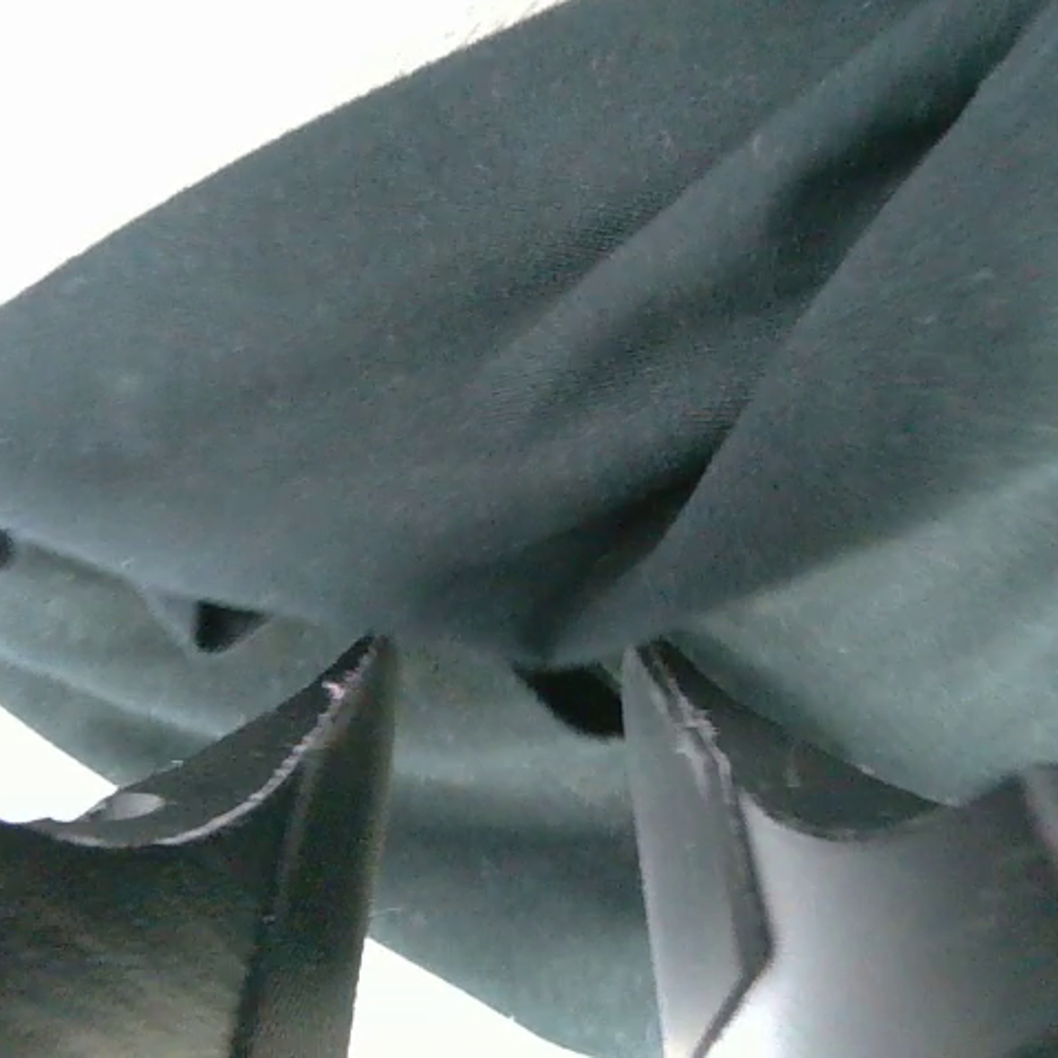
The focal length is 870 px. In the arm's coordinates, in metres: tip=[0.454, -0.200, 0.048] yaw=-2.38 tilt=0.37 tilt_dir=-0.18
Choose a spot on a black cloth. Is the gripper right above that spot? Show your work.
Black cloth: pixel (787, 336)
Spot straight below the gripper: (522, 628)
Error right in the image ≈ 0.038 m
Error up in the image ≈ 0.051 m
Image right, in the arm's axes = (cos(yaw), sin(yaw)) = (cos(-2.38), sin(-2.38)) = (-0.724, -0.690)
Image up, in the arm's axes = (-sin(yaw), cos(yaw)) = (0.690, -0.724)
Move = error right × image right + error up × image up = 0.038 × (-0.724, -0.690) + 0.051 × (0.690, -0.724) = (0.008, -0.063) m
Target = tip + move = (0.454, -0.200) + (0.008, -0.063) = (0.462, -0.263) m
Length of the move = √(0.008² + (-0.063)²) = 0.064 m
Lined up (within 0.02 m)? 0.064 ≥ 0.02, so no
